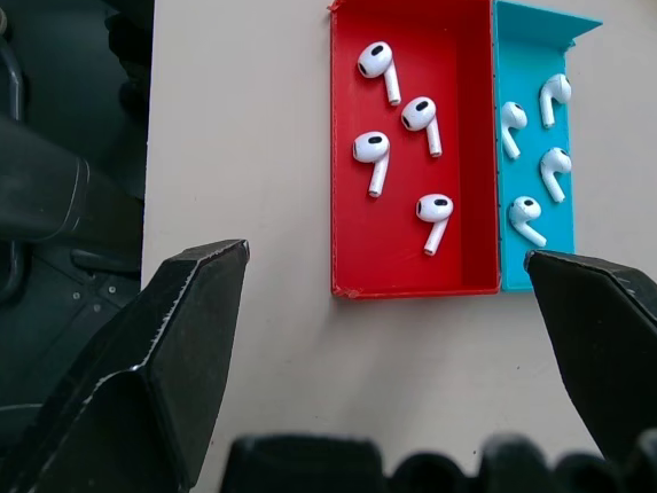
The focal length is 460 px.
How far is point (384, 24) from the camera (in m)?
0.235
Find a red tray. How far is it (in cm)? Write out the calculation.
Location: (437, 29)
Endpoints: (332, 133), (494, 133)
Apparent size = 494 - 332 = 162 px
Physical size ≈ 7.8 cm
Distance from the camera = focal length * physical size / apparent size = 460 * 7.8 / 162 = 22.1 cm
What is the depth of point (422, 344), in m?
0.227
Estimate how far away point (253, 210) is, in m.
0.208
